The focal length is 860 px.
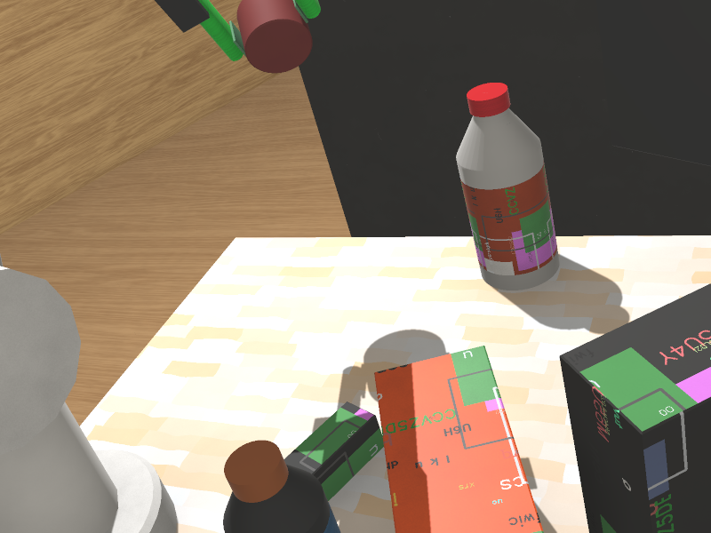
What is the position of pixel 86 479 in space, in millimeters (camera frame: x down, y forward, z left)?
(128, 519, 162)

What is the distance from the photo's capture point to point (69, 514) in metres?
0.509

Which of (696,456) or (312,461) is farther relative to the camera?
(312,461)

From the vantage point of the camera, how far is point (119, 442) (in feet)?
2.155

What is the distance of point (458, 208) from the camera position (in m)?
1.050

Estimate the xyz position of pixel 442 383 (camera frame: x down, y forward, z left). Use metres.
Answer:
(0.063, 0.462, -0.046)

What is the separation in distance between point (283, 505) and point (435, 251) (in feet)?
1.219

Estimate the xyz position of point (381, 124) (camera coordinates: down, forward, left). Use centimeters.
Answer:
(-16.8, 101.9, -3.1)

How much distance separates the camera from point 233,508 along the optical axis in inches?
17.36

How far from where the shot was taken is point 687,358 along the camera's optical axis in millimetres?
363

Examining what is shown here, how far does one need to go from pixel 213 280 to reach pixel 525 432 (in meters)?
0.371

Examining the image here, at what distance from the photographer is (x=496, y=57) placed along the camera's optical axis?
91.5 centimetres

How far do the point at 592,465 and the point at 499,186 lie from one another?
27.6cm

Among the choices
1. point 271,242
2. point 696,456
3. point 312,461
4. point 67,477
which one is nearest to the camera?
point 696,456

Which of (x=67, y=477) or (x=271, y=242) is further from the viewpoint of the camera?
(x=271, y=242)

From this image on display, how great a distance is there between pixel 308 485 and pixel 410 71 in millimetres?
619

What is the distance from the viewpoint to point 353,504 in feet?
1.794

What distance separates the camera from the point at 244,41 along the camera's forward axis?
0.619m

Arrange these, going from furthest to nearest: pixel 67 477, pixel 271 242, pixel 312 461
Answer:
pixel 271 242 > pixel 312 461 > pixel 67 477

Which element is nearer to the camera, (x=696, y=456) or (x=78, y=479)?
(x=696, y=456)

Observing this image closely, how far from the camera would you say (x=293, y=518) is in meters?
0.433

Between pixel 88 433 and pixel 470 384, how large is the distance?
0.356m

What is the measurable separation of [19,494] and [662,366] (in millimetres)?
353
